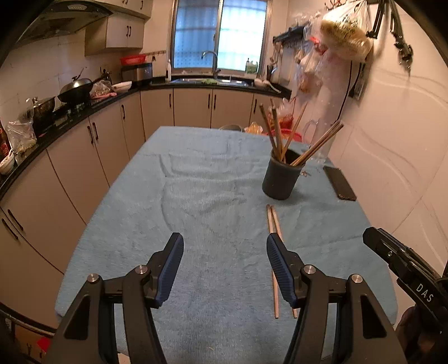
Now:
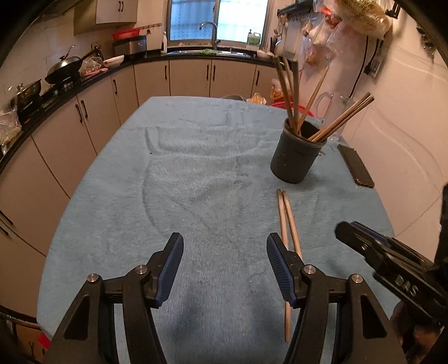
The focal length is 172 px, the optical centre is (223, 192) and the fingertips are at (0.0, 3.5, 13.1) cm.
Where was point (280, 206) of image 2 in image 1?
[269, 217]
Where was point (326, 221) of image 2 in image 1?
[308, 228]
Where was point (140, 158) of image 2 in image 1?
[157, 179]
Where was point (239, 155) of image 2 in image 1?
[237, 179]
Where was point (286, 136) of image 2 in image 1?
[272, 163]
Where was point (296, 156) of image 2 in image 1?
[281, 178]
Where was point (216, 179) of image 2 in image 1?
[219, 197]
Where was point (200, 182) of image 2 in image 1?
[207, 199]
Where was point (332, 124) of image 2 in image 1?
[308, 151]
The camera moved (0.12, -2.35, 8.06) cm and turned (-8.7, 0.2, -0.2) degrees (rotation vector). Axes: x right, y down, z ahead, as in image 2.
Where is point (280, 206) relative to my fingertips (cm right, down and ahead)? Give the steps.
In image 1: (269, 217)
Lens distortion: small
With the camera's turn undone = (269, 217) rotated by (8.7, -0.2, 0.2) degrees = (268, 191)
Parallax in y = 191 - 206 = -15 px
Pixels from centre = 191 - 192 = -1 px
Depth = (focal length × move down - pixels from centre × move ahead) / parallax = (172 × (-2.35) - (-1) × 8.06) / (-15) = (-404.2 - (-8.06)) / (-15) = -396.14 / (-15) = 26.4 cm
Right of the camera ≈ 9.1 cm
Down from the camera ≈ 2.2 cm
From the fingertips = (right, down, depth) - fingertips = (9.1, 2.2, 26.4) - (0.0, 3.5, 13.1) = (9.1, -1.3, 13.3) cm
If I closed now, would that point be between the fingertips? no
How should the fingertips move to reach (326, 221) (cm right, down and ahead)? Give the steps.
In image 1: (308, 228)
Lens distortion: too large to triangulate
Depth by eye ≈ 25.5 cm
Right of the camera ≈ 17.7 cm
Down from the camera ≈ 5.0 cm
From the fingertips = (right, down, depth) - fingertips = (17.7, 5.0, 25.5) - (0.0, 3.5, 13.1) = (17.7, 1.5, 12.4) cm
If I closed now, would that point be between the fingertips? no
